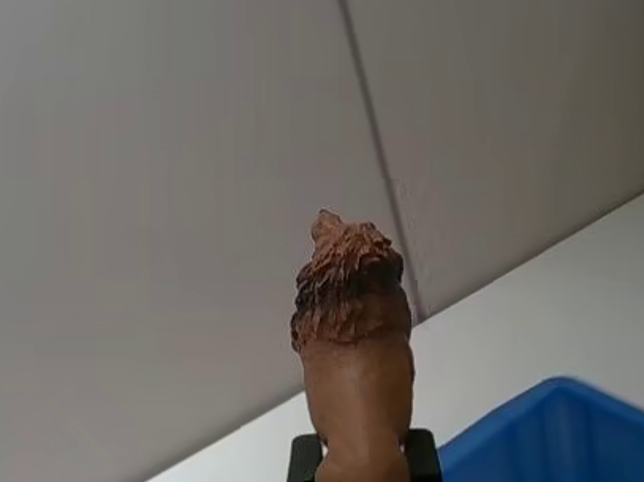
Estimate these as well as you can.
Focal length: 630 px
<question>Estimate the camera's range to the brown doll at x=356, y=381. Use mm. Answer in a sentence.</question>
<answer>In camera coordinates, the brown doll at x=356, y=381 has a depth of 166 millimetres.</answer>
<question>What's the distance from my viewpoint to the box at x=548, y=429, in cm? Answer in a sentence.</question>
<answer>The range from the camera to the box at x=548, y=429 is 34.9 centimetres.</answer>
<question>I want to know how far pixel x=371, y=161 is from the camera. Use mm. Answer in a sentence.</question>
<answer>Pixel x=371, y=161 lies at roughly 550 millimetres from the camera.</answer>
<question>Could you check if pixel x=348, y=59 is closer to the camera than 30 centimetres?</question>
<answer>No</answer>
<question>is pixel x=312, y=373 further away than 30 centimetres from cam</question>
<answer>No</answer>
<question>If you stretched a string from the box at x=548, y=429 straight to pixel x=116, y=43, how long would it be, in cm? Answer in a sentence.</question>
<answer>The 3D distance between the box at x=548, y=429 and pixel x=116, y=43 comes to 37.1 centimetres.</answer>
